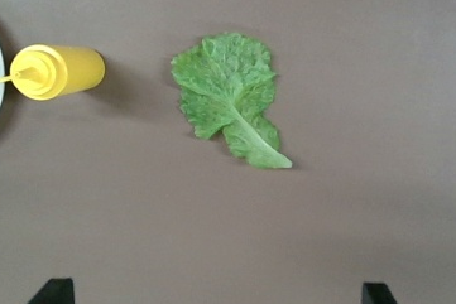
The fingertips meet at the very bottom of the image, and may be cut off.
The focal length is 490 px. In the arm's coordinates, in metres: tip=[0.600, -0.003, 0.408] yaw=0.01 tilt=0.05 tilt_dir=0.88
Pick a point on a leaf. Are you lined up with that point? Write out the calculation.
Leaf: at (224, 76)
Spot straight below the gripper: (231, 141)
Offset right in the image: about -0.006 m
Offset up in the image: about 0.073 m
Image right, in the arm's axes = (cos(yaw), sin(yaw)) = (cos(0.01), sin(0.01)) = (1.000, 0.010)
Image up, in the arm's axes = (-sin(yaw), cos(yaw)) = (-0.010, 1.000)
Move = offset right * image right + offset up * image up = -0.006 * (1.000, 0.010) + 0.073 * (-0.010, 1.000) = (-0.007, 0.073) m
Goal = tip + move = (0.600, -0.003) + (-0.007, 0.073) = (0.593, 0.070) m
Length of the move = sqrt((-0.007)^2 + 0.073^2) = 0.073 m
Lined up (within 0.02 m)? 0.073 >= 0.02, so no
